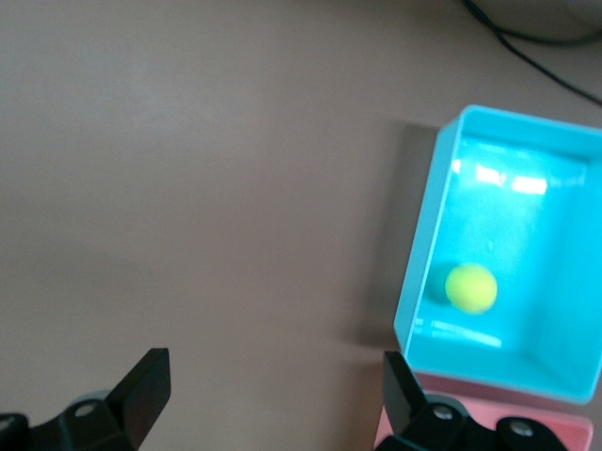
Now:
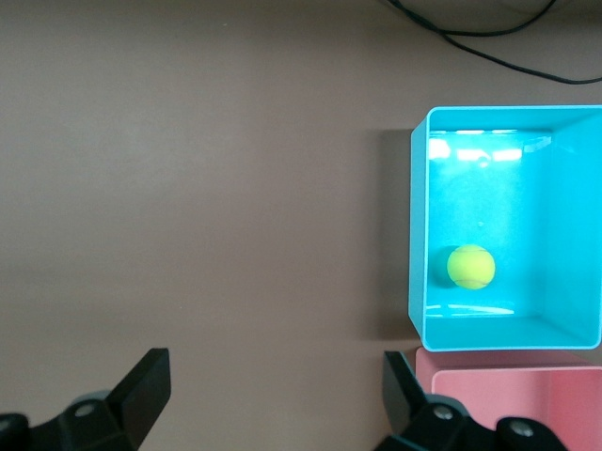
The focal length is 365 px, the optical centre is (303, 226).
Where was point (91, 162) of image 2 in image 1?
[90, 91]
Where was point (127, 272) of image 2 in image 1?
[105, 217]
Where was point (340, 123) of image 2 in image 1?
[365, 106]
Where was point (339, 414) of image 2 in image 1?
[298, 413]
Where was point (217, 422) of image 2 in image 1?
hidden
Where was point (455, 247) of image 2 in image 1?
[459, 264]
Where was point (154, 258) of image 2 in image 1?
[137, 209]
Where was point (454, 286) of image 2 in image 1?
[449, 304]
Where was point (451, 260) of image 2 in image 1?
[452, 277]
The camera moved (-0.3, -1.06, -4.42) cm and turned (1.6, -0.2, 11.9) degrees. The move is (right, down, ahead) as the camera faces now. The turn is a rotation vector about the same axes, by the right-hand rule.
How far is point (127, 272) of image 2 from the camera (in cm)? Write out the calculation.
In image 1: (105, 217)
Lens distortion: small
Corrected for the turn = (105, 217) rotated by (-1.6, 0.2, -11.9) degrees = (110, 268)
Disparity in x = 110 - 127 = -17 px
Pixels from centre = 110 - 303 = -193 px
Depth = (focal length · move right - pixels from centre · move ahead) / disparity = (365 · (-0.3) - (-193) · (-4.42)) / (-17) = (-109.5 - 853.06) / (-17) = -962.56 / (-17) = 56.6 cm
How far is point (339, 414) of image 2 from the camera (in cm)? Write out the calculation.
In image 1: (298, 413)
Lens distortion: small
Corrected for the turn = (298, 413) rotated by (-1.6, 0.2, -11.9) degrees = (340, 423)
Disparity in y = 423 - 414 = 9 px, too small to triangulate
Estimated depth ≈ 59.1 cm
